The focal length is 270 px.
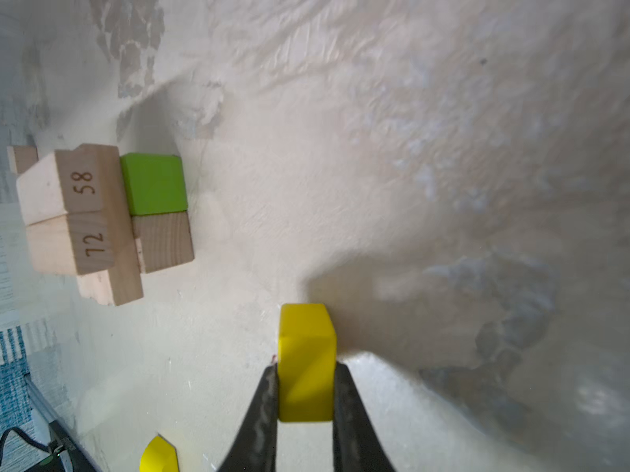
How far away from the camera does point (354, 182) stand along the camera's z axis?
10.0cm

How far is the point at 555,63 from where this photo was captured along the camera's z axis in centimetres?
6.8

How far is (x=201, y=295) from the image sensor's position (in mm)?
162

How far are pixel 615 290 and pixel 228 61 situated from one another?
0.16m

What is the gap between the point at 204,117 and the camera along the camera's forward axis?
13.7 centimetres

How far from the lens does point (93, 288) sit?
0.14 m

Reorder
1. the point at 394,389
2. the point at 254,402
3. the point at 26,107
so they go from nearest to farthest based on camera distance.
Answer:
1. the point at 254,402
2. the point at 394,389
3. the point at 26,107

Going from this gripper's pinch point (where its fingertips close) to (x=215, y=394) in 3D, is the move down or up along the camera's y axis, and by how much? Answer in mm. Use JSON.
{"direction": "down", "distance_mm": 47}

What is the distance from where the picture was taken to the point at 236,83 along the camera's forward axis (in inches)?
4.82

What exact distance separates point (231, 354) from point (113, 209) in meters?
0.10

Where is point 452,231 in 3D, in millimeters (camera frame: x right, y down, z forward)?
(43, -1, 86)

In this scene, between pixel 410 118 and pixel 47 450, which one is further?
pixel 47 450

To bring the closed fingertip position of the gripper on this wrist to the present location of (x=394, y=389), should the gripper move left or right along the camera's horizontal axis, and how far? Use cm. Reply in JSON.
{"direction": "right", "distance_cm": 3.5}

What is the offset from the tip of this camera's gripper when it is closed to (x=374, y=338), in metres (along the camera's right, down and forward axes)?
(0.028, -0.012, 0.010)

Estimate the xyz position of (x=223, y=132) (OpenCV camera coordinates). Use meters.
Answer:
(-0.047, -0.049, 0.131)

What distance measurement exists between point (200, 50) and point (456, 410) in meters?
0.18

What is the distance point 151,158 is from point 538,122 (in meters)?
0.16

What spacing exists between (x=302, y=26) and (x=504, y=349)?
0.412 ft

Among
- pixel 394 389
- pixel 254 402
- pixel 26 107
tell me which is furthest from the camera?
pixel 26 107

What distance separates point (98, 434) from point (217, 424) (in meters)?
0.28

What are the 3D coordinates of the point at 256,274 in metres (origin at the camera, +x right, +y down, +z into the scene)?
(-0.030, 0.018, 0.134)

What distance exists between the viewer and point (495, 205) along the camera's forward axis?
7.9 cm

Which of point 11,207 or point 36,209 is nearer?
point 36,209

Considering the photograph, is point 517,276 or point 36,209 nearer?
point 517,276

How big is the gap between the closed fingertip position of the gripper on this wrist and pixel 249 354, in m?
0.06

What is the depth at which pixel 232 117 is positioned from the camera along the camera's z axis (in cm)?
12.7

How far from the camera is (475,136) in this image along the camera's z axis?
7.9 centimetres
